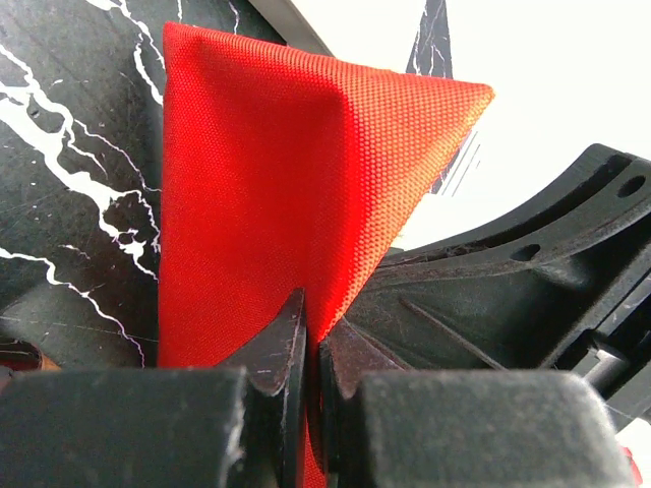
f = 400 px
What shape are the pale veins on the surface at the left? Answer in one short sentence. They are jagged, branching lines, a bit like lightning.
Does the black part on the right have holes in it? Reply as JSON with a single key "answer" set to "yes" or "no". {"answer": "yes"}
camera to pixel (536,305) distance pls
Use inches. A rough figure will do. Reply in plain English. The depth at pixel (536,305) is 5 inches.
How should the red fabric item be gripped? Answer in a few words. Pinch it firmly, without tearing it.
